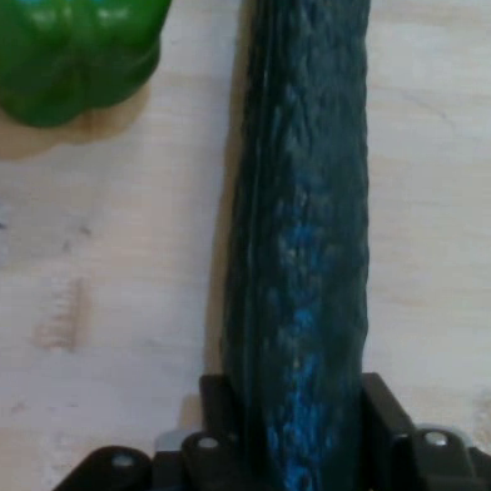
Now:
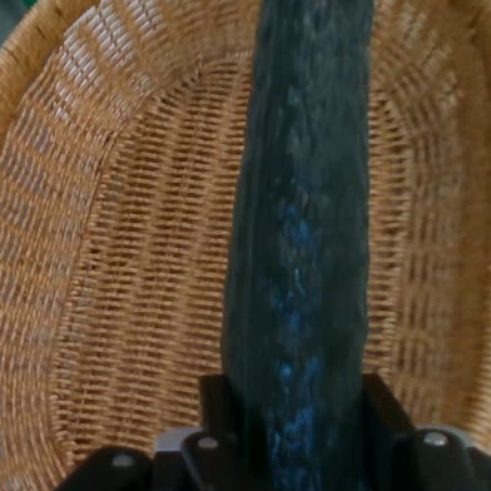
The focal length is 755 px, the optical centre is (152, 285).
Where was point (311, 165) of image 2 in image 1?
moved
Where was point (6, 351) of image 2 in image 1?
out of view
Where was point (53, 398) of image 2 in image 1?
out of view
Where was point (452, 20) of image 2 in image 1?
out of view
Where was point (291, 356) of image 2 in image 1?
moved
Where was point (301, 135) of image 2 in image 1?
moved
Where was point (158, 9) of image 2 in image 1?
out of view
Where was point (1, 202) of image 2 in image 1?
out of view
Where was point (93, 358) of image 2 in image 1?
out of view
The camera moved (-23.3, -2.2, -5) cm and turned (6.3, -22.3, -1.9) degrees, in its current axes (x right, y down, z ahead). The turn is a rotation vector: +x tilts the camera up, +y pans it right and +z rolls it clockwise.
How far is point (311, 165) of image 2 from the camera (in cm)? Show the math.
Same point in image 1: it moved, so can't triangulate
Depth ≈ 15.9 cm
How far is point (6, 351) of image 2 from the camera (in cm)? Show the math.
Same point in image 1: out of view, so can't triangulate
Depth ≈ 42.4 cm
